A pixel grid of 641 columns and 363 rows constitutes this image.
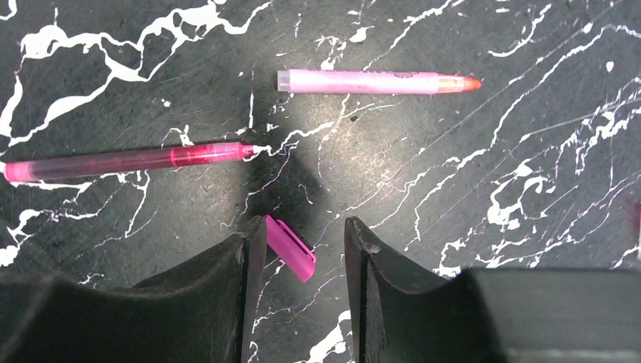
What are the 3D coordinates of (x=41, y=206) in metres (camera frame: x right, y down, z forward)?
(-0.142, 0.011, 0.165)

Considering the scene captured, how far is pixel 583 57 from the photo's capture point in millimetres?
182

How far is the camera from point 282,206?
18.1cm

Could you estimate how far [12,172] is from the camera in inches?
5.98

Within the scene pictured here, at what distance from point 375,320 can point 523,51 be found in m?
0.177

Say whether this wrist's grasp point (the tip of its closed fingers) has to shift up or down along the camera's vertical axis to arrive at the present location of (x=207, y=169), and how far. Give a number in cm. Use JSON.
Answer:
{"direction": "up", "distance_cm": 2.5}

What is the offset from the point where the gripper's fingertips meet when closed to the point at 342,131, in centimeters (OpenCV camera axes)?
(1.9, -4.6, 2.6)

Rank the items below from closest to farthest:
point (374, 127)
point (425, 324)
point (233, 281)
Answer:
1. point (425, 324)
2. point (233, 281)
3. point (374, 127)

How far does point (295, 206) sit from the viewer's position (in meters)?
0.182

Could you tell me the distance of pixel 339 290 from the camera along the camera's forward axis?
198 mm

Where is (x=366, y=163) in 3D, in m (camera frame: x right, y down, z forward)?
(0.025, -0.012, 0.181)

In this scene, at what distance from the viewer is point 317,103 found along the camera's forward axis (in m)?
0.170

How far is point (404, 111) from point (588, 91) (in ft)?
0.364

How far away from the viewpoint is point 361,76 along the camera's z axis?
159 millimetres

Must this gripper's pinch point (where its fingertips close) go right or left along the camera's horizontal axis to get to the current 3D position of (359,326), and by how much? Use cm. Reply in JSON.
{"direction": "right", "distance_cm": 1.9}

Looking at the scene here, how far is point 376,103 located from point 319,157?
0.136 feet

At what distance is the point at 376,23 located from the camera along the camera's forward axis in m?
0.164

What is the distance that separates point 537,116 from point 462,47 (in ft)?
0.200

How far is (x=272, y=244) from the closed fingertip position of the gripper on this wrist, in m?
0.037

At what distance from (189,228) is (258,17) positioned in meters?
0.114

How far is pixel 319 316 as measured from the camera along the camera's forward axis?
20.0cm

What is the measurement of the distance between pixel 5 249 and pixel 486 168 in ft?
0.867

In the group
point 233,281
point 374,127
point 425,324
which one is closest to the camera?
point 425,324

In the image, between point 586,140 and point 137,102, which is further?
point 586,140

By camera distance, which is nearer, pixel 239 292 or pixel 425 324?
pixel 425 324

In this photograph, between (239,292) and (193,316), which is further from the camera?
(239,292)

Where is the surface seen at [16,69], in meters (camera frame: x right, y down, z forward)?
(-0.140, -0.053, 0.149)
